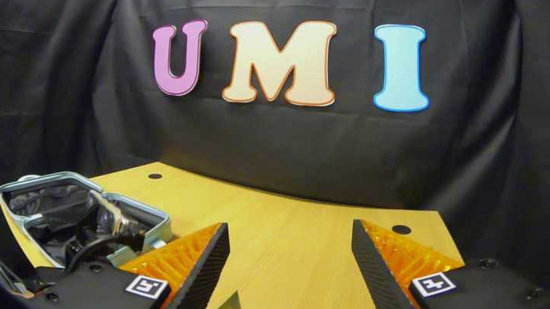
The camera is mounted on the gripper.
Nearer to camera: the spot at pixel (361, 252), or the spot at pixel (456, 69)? The spot at pixel (361, 252)
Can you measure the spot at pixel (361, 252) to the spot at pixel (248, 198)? 63.6 cm
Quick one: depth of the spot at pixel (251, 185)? 83.5 cm
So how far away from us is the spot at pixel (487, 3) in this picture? 45.0 cm
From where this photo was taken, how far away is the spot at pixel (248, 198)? 75.3 cm
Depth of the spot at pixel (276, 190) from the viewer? 81.3 cm
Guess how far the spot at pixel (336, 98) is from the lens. 69.4 cm
